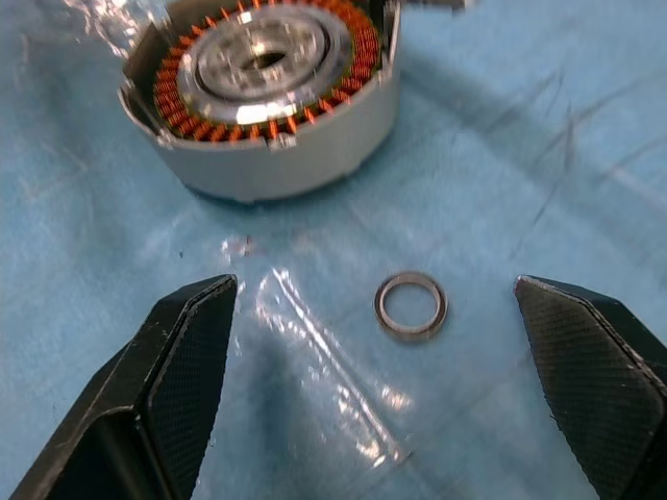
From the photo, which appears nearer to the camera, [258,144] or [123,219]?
[258,144]

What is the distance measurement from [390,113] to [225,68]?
0.056 meters

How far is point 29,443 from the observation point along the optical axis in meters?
0.116

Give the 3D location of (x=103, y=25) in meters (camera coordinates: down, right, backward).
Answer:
(-0.123, -0.121, -0.217)

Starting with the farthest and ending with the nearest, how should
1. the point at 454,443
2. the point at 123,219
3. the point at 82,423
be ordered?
the point at 123,219, the point at 454,443, the point at 82,423

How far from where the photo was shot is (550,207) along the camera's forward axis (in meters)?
0.123

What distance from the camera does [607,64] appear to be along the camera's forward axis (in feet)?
0.479

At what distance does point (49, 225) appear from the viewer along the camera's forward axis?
15.6cm

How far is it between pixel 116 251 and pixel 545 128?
0.505 ft

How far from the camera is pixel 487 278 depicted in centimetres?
11.6

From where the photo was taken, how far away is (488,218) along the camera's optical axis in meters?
0.125

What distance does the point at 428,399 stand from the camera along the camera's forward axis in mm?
106

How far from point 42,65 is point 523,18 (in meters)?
0.233

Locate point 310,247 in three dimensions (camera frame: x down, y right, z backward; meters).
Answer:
(-0.002, -0.006, -0.131)

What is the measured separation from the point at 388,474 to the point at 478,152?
10.1 cm

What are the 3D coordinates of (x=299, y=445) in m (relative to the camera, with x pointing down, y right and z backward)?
(0.049, -0.008, -0.105)

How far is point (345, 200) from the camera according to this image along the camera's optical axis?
13.6cm

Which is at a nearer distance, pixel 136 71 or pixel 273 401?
pixel 273 401

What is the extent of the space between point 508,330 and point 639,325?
0.131 feet

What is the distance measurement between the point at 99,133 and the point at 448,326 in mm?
164

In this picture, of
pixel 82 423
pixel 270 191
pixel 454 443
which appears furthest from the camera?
pixel 270 191

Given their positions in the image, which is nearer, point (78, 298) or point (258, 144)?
point (258, 144)

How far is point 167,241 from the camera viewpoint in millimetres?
143
